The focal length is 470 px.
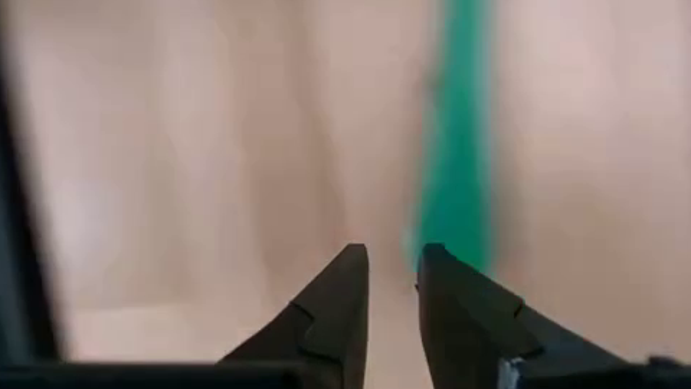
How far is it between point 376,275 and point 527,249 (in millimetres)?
43

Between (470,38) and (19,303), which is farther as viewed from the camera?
(19,303)

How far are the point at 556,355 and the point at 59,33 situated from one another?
0.15m

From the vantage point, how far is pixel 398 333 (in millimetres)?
137

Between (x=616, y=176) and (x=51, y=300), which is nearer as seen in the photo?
(x=616, y=176)

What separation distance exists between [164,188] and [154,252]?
0.02 m

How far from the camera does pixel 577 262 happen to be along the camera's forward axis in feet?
0.42

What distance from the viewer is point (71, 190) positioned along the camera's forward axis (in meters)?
0.15

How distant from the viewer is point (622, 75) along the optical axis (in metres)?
0.12

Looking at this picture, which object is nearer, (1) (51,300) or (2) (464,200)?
(2) (464,200)

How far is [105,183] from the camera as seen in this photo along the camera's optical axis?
0.473 feet

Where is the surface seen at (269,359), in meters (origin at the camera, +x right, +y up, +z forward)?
(-0.009, -0.020, 0.058)

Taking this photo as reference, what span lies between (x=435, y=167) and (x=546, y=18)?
0.160ft

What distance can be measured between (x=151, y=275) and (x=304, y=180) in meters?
0.06

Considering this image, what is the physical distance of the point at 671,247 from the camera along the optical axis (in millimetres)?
125

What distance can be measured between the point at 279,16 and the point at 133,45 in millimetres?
45

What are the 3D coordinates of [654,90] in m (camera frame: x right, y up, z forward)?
(0.081, 0.027, 0.121)

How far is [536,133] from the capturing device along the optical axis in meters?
0.13

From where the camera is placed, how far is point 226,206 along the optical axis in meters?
0.14

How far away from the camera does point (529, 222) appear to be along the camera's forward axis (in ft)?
0.42

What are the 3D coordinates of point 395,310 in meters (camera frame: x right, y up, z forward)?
(0.014, -0.033, 0.137)
